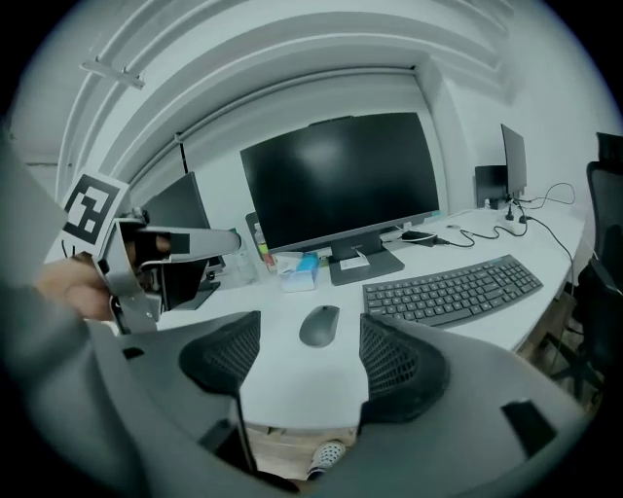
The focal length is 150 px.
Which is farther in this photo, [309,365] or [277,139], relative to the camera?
[277,139]

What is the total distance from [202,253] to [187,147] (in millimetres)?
1220

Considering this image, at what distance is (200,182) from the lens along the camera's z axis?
82.5 centimetres

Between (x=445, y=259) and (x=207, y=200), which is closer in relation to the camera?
(x=445, y=259)

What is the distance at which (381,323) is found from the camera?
0.224 ft

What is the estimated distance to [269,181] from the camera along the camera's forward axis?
1.221 feet

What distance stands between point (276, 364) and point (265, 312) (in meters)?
0.16

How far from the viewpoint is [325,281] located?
16.77 inches

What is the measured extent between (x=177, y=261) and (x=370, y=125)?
1.587ft

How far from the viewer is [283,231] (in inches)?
15.99

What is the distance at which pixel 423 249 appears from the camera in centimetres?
42.1

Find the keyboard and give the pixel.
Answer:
(454,287)

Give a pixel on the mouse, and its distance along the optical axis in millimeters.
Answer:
[318, 324], 251 millimeters

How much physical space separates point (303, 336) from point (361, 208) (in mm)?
331

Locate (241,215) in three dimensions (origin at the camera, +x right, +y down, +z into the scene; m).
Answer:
(-0.449, -0.191, 0.887)

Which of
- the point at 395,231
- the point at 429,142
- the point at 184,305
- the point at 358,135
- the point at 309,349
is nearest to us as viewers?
the point at 309,349

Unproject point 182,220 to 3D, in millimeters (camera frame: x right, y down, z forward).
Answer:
(-413, -79, 379)

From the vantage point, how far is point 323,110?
674mm

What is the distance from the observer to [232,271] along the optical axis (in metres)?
0.70
